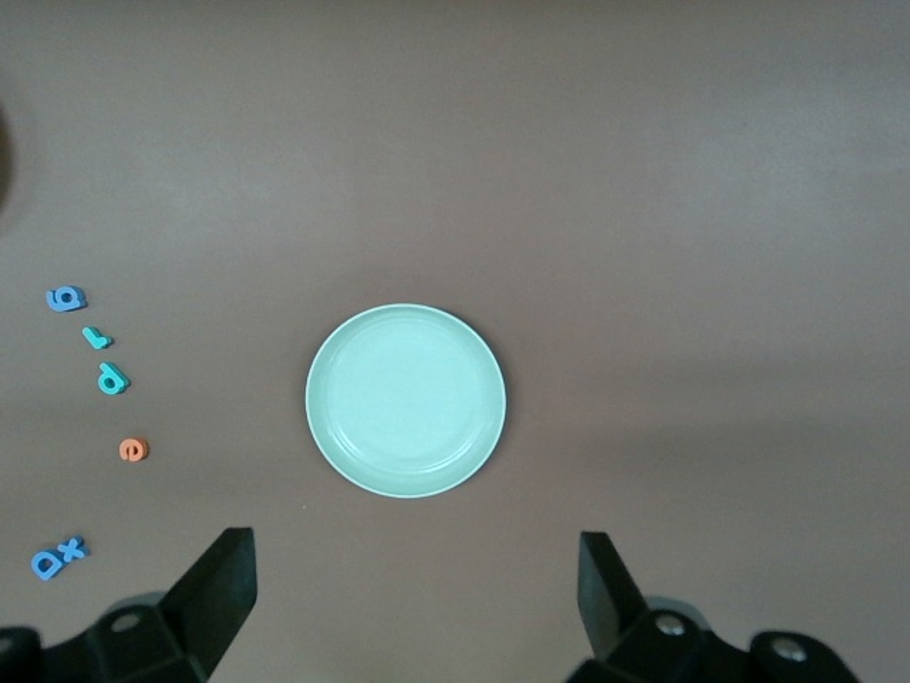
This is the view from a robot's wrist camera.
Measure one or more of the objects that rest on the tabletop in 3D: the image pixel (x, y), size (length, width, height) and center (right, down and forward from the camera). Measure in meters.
- mint green plate: [403, 400], [0.194, 0.193, 0.019], [-0.049, 0.062, 0.560] m

